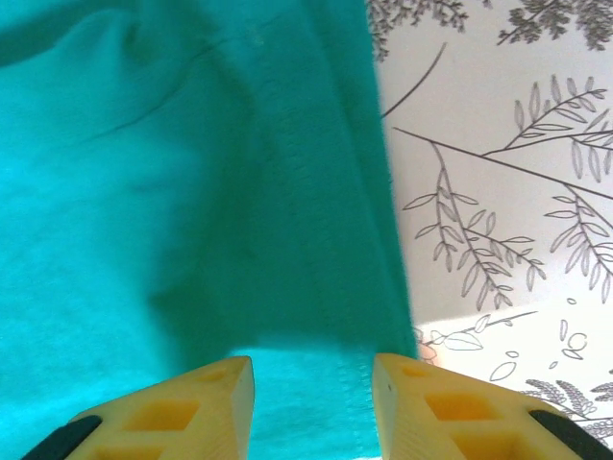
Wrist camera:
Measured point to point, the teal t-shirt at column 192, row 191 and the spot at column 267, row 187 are 19 mm apart.
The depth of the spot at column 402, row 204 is 98 mm.
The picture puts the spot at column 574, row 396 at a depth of 115 mm.
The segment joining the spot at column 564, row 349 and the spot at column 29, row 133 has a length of 158 mm.
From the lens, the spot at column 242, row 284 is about 102 mm away.
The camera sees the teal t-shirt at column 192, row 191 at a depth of 96 mm.
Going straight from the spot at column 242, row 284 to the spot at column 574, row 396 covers 108 mm.
